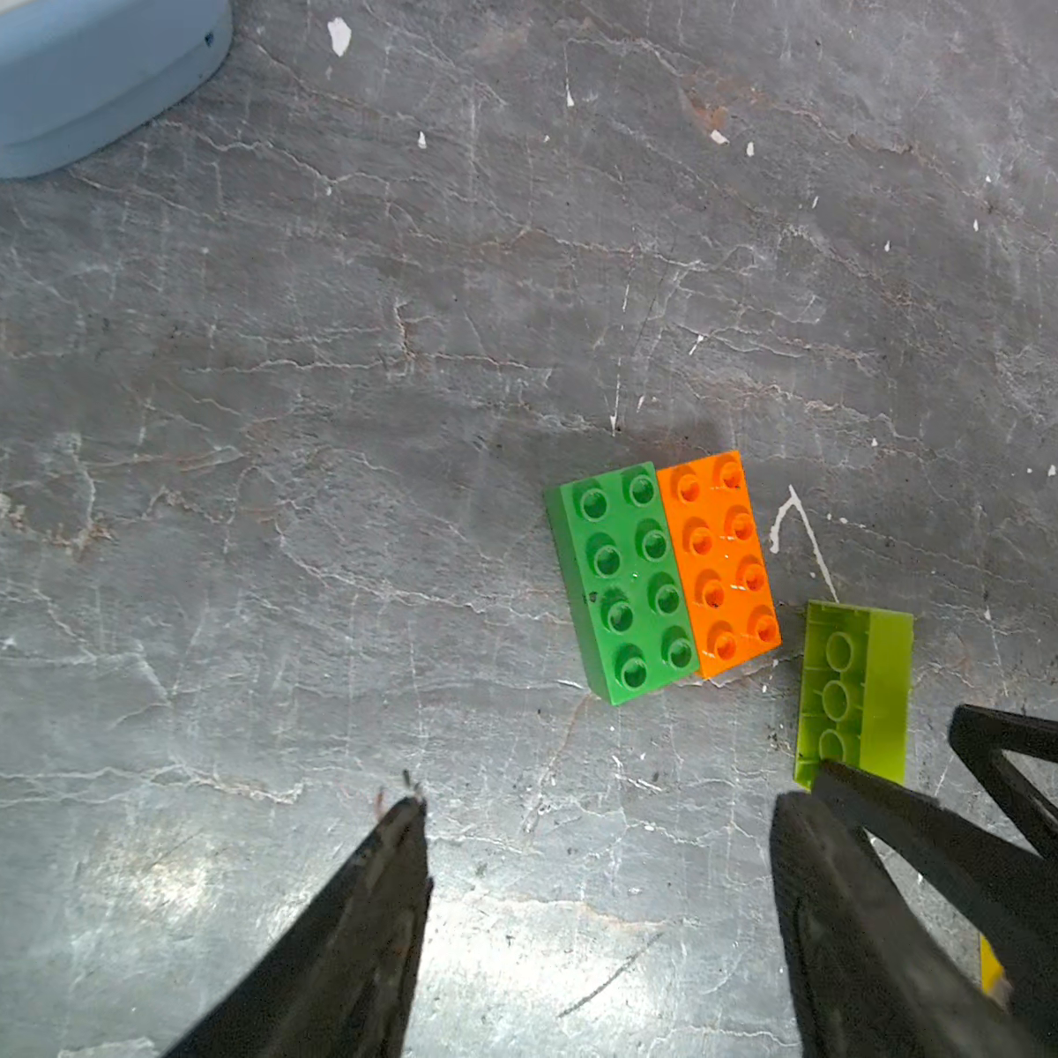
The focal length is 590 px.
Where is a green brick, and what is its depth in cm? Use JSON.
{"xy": [603, 512], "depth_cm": 17.4}
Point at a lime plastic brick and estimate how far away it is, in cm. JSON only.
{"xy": [856, 670], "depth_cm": 20.2}
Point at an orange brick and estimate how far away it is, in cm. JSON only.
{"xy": [704, 490], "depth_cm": 19.0}
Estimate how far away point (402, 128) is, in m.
0.181
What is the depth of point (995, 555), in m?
0.265
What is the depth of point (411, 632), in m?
0.174
